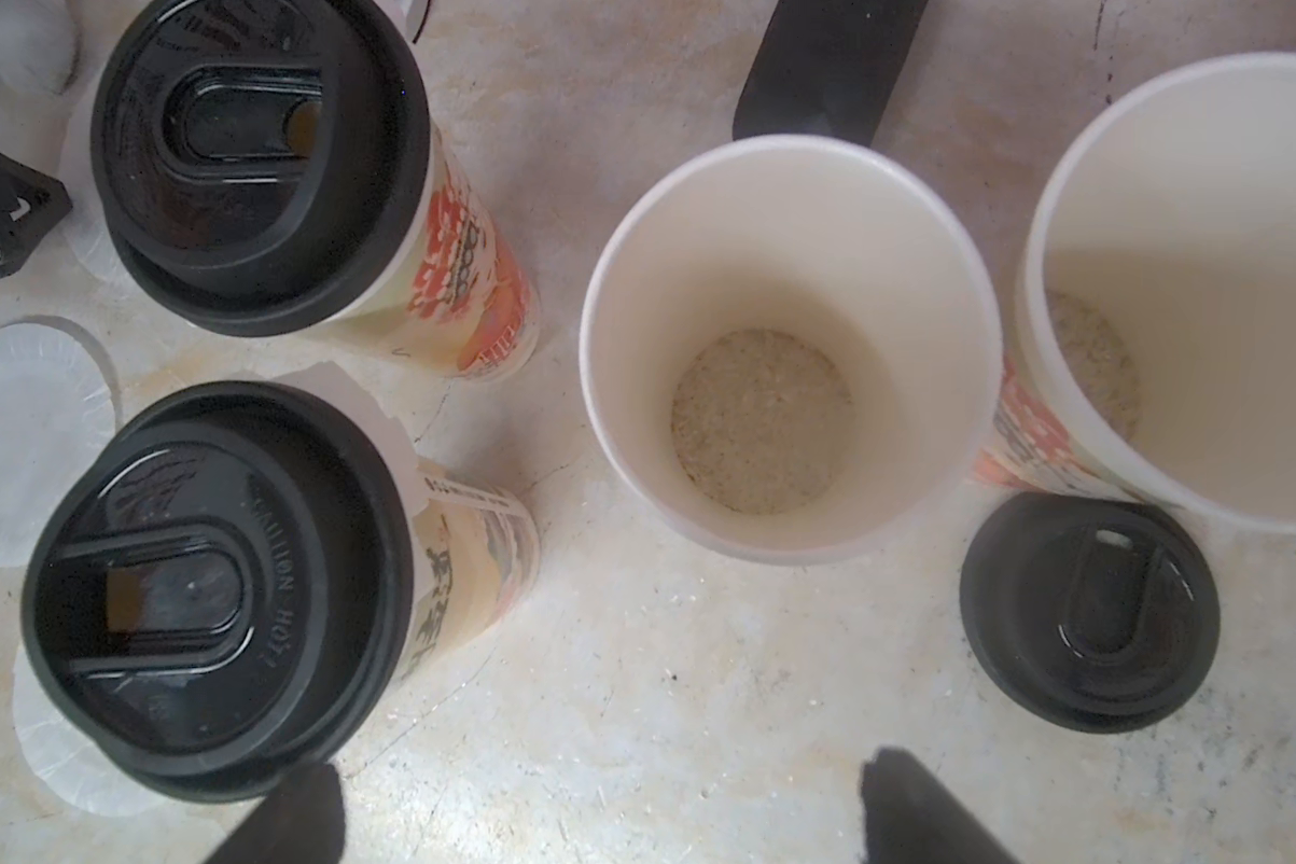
estimated width of the black plastic lid at (216, 615) - 8.1 cm.
